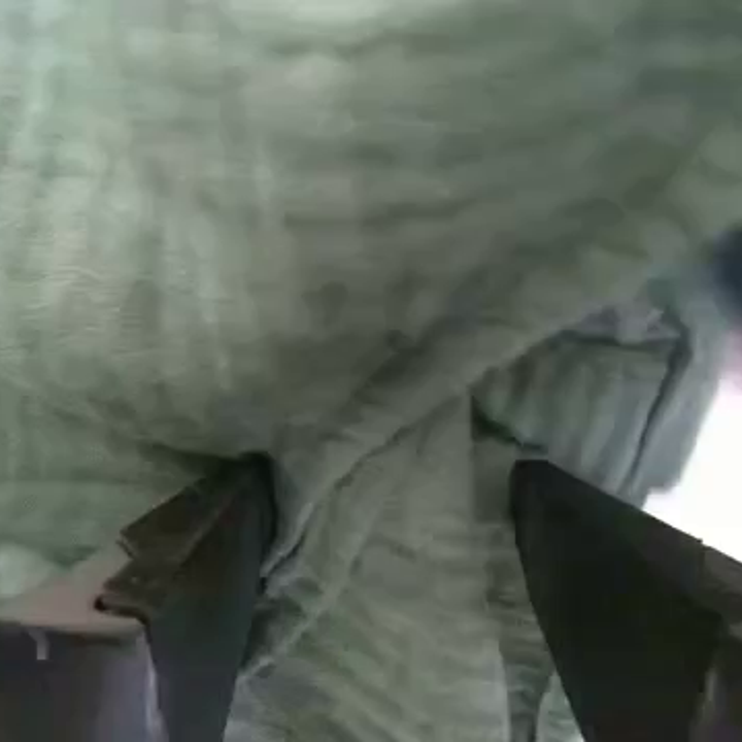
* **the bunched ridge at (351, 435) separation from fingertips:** 1 cm
